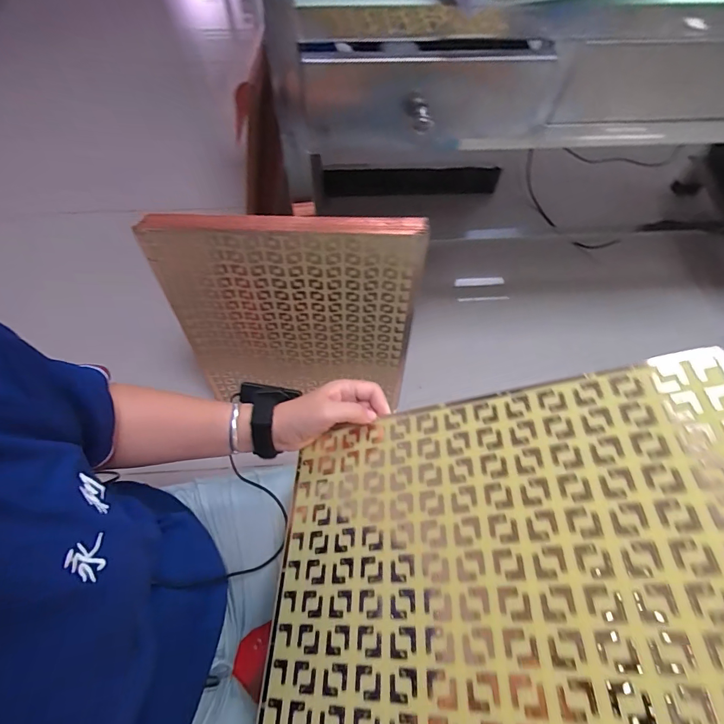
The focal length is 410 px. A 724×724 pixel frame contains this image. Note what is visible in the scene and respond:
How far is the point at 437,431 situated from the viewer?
393 millimetres

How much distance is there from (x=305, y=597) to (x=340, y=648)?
52 millimetres

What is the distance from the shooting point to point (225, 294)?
2.142 feet

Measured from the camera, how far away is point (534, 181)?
1.262m

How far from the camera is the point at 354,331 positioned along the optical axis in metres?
0.718

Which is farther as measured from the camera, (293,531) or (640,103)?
(640,103)

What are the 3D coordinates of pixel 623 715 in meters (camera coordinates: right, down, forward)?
(0.152, 0.205, 0.237)

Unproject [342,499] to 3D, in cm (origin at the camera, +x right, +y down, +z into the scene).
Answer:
(-2.0, 13.5, 40.3)

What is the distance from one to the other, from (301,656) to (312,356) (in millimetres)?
506

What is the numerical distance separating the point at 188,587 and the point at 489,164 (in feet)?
3.913

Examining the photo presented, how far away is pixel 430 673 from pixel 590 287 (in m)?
1.118

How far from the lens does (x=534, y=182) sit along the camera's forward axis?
1265 mm

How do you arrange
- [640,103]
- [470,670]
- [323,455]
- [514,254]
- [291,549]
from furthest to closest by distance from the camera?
1. [514,254]
2. [640,103]
3. [323,455]
4. [291,549]
5. [470,670]

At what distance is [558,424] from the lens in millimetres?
343

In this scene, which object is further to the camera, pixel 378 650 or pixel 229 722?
pixel 229 722

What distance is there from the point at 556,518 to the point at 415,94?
421mm

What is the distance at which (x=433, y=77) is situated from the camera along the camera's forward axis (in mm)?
407

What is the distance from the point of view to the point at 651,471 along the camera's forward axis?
29.5 cm

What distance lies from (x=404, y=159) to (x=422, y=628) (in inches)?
43.22

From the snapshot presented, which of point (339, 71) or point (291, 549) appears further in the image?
point (339, 71)

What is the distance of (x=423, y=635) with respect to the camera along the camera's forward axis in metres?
0.308

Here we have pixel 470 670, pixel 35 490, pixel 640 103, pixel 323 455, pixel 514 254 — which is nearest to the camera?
pixel 35 490

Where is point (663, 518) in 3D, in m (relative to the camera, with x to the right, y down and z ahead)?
(0.205, 0.106, 0.277)
